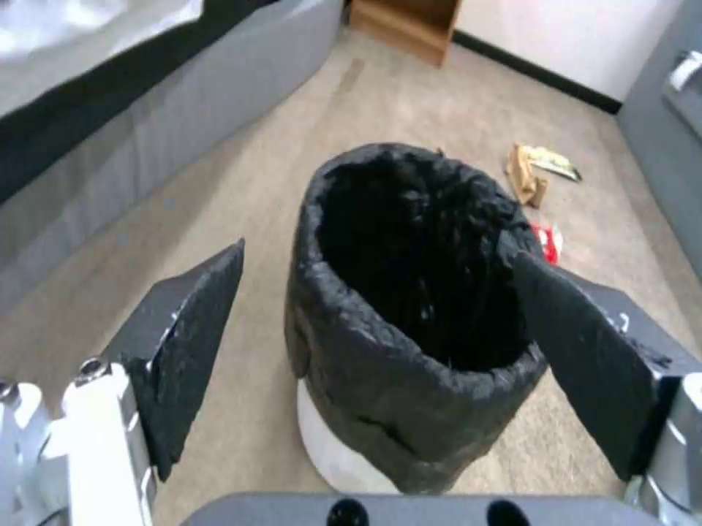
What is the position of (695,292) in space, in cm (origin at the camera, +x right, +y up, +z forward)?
(91.8, -6.1, 93.4)

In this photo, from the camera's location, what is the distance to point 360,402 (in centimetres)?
31.1

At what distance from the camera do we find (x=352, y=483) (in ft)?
1.379

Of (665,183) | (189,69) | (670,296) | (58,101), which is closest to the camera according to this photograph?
(58,101)

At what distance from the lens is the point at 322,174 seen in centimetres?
36.4

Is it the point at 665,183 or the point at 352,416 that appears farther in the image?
the point at 665,183

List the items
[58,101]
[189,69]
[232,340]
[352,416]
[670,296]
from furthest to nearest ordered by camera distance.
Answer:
[670,296]
[189,69]
[232,340]
[58,101]
[352,416]

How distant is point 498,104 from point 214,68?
1.075m

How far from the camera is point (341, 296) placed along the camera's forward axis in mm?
281

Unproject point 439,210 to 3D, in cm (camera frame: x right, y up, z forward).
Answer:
(11.6, 5.0, 45.8)

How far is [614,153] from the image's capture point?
1.357m

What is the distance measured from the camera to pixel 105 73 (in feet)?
1.417

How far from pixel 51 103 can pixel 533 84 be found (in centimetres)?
173.5

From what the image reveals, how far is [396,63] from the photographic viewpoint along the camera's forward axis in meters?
1.346

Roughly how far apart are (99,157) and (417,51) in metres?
1.217

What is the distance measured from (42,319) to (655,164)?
5.664 ft

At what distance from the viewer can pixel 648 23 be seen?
1.427 metres

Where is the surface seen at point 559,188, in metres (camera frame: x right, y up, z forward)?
(0.647, 0.169, 1.087)

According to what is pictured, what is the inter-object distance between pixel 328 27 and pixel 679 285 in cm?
114.0

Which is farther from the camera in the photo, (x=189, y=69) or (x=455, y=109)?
(x=455, y=109)

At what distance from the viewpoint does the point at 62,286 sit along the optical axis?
1.726ft

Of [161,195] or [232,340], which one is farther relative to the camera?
[161,195]

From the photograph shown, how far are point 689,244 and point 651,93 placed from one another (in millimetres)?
602
